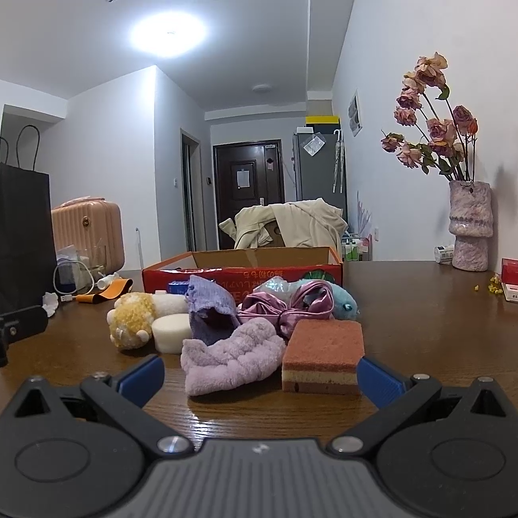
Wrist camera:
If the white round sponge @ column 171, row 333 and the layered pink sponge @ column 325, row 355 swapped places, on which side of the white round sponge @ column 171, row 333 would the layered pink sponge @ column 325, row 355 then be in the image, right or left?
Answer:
left
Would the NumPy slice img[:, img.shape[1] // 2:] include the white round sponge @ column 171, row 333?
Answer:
no
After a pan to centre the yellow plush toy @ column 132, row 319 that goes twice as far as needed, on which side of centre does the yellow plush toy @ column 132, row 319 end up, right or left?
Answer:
right
